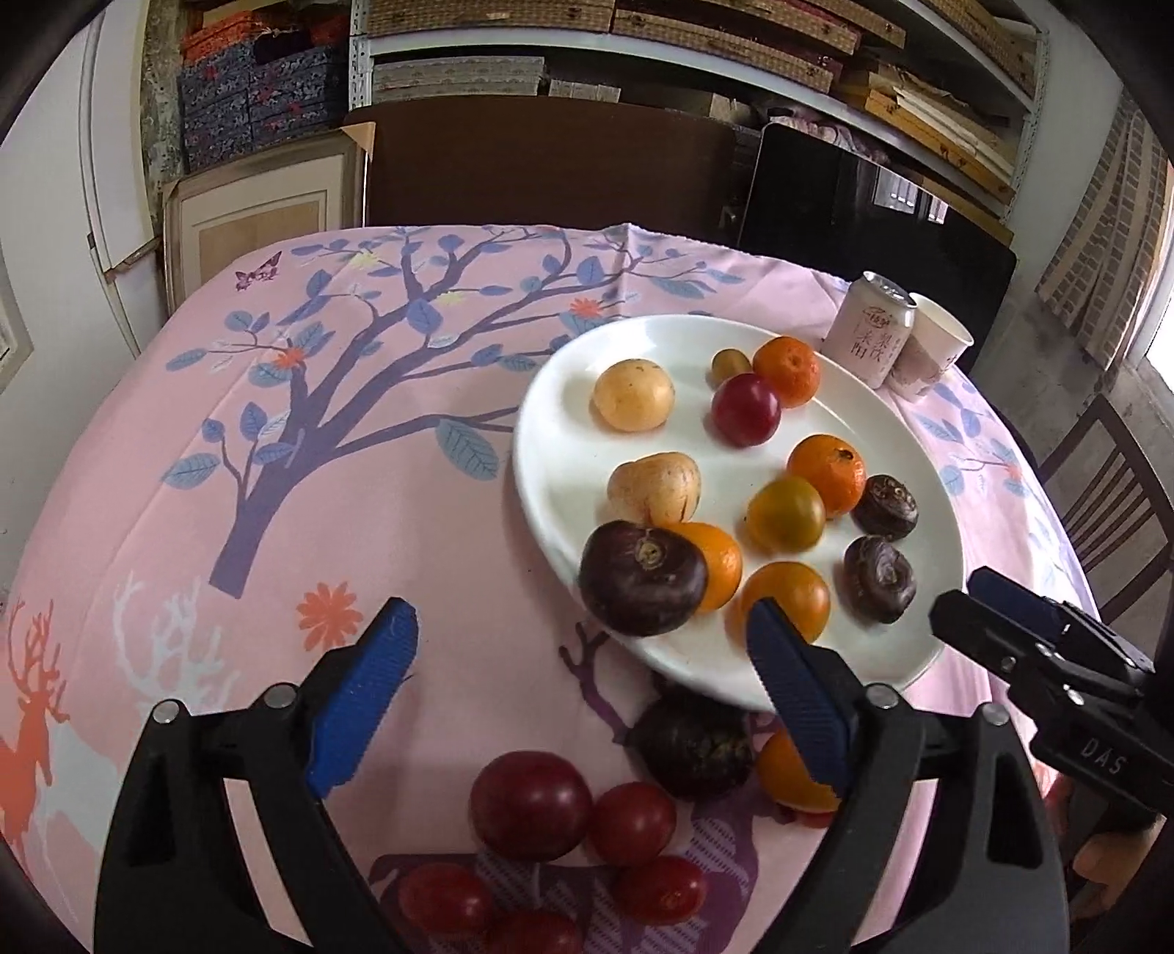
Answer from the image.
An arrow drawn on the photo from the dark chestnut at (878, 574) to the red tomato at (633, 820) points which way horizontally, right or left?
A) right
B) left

B) left

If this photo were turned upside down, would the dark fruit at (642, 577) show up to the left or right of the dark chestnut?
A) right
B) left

A) right

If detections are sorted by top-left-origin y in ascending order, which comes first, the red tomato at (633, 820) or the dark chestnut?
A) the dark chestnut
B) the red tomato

A) the dark chestnut

